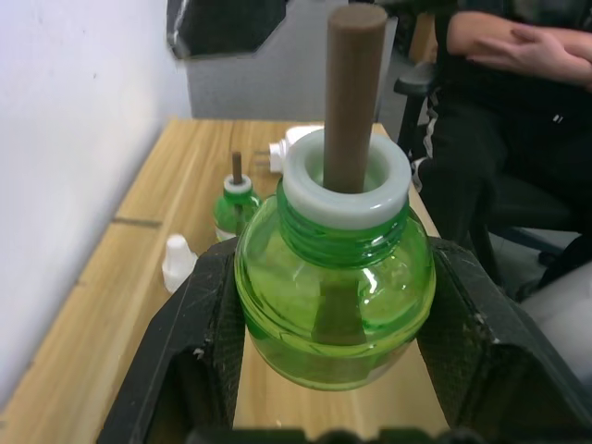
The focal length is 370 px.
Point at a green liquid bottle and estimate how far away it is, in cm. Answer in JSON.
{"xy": [333, 287], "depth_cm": 6.7}
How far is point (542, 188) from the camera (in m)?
0.863
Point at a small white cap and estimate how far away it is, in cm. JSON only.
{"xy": [177, 258], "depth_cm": 24.1}
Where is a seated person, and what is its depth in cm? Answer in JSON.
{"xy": [519, 55], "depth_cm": 72.4}
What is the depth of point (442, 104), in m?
0.895
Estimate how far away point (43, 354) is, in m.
0.225
